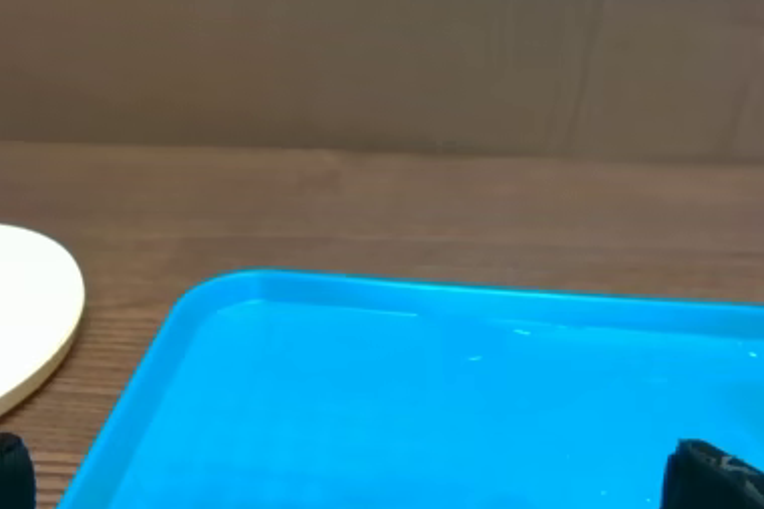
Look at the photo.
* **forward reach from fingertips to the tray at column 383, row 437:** 16.7 centimeters
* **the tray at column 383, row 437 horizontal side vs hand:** Right
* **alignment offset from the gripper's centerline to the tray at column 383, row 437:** Right by 1.7 centimeters, then down by 15.0 centimeters
